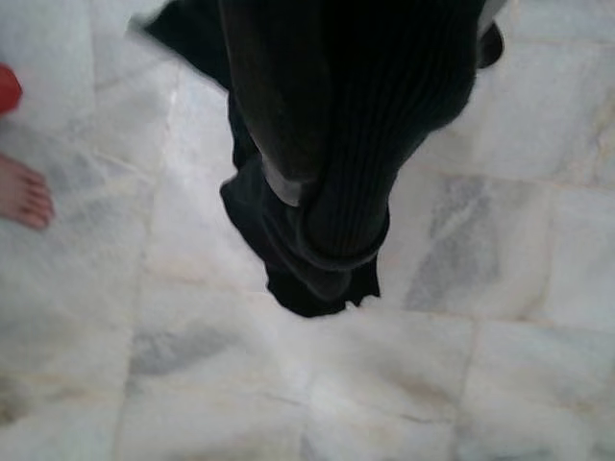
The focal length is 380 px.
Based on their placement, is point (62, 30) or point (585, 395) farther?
point (585, 395)

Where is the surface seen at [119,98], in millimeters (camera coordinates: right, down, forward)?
(-295, -217, 596)

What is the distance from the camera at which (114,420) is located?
65.4cm

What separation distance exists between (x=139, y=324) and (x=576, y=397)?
77.7 cm

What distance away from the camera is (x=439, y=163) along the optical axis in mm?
639

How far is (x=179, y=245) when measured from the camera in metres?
0.627

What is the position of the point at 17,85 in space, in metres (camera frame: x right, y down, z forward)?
(-0.444, -0.232, 0.582)

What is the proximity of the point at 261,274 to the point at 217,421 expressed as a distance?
27.0 centimetres

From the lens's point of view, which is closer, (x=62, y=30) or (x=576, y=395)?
(x=62, y=30)

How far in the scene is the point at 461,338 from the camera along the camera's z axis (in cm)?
67.0

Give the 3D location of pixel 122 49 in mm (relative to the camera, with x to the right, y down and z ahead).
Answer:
(-287, -290, 588)

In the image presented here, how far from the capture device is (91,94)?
0.593m

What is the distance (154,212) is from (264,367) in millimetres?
317

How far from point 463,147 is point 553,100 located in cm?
17.0

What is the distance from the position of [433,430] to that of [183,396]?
0.446 meters

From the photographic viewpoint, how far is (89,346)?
2.099 ft

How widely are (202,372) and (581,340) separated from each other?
667mm

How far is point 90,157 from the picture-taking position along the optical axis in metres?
0.605

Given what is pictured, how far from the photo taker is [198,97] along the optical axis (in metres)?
0.601

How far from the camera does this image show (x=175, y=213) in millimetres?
621
